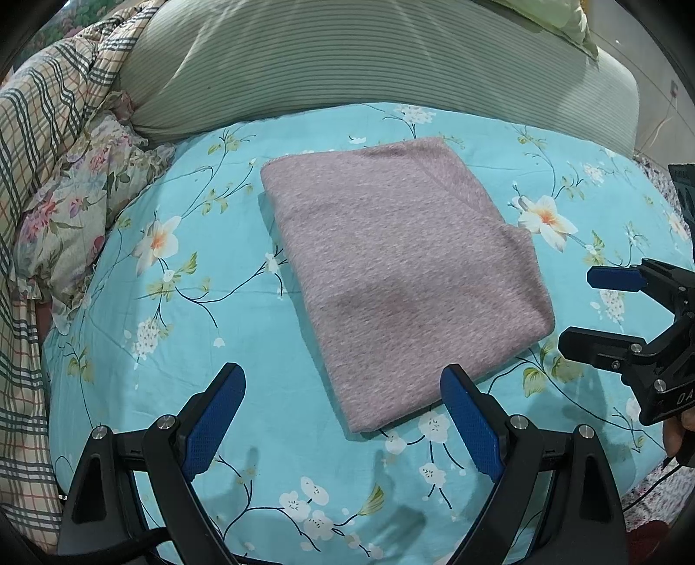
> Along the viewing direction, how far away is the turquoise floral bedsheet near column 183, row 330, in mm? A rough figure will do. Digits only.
264
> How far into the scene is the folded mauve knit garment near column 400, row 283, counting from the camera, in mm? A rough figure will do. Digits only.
231
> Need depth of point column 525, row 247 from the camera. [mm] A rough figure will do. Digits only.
222
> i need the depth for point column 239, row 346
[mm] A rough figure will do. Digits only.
253
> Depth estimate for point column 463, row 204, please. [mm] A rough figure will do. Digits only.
269
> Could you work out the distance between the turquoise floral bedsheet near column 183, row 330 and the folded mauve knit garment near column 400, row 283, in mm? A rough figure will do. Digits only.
241
